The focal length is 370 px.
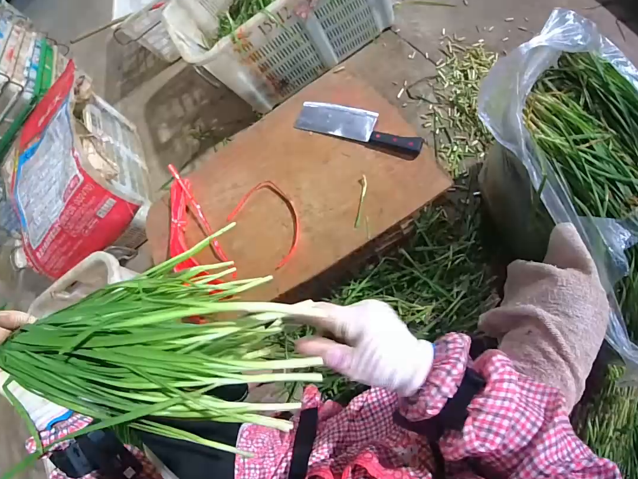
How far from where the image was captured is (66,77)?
1.04 metres

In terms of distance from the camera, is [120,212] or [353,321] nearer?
[353,321]

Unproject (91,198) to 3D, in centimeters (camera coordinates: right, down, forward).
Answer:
(-59.7, -11.3, 82.6)

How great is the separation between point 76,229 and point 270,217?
1.986ft

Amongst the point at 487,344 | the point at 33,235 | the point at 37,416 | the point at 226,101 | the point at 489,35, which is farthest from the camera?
the point at 226,101

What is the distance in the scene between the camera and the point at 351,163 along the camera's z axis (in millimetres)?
668

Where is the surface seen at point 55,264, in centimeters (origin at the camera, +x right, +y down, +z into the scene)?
(-80.1, 7.8, 90.6)

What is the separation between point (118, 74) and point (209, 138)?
0.97 m

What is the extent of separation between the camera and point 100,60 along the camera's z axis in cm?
175.5

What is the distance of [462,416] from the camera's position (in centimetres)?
30.3

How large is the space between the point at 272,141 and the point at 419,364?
559 mm

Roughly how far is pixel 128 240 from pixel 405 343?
1.06 m

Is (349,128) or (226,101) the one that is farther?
(226,101)

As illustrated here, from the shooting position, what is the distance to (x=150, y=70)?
153.1 centimetres

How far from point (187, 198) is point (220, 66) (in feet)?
1.29

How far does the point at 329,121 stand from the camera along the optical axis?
0.71 metres

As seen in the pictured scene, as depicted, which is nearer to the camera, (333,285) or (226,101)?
(333,285)

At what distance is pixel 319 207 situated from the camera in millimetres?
661

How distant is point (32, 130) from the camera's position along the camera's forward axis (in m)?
1.06

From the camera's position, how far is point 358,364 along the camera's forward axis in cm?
31.5

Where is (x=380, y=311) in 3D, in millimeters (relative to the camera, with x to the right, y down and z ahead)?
(61, 69, 346)

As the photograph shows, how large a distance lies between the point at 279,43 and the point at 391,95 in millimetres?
357

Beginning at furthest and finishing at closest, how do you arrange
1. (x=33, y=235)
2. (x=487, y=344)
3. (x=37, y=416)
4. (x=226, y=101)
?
(x=226, y=101) > (x=33, y=235) > (x=487, y=344) > (x=37, y=416)
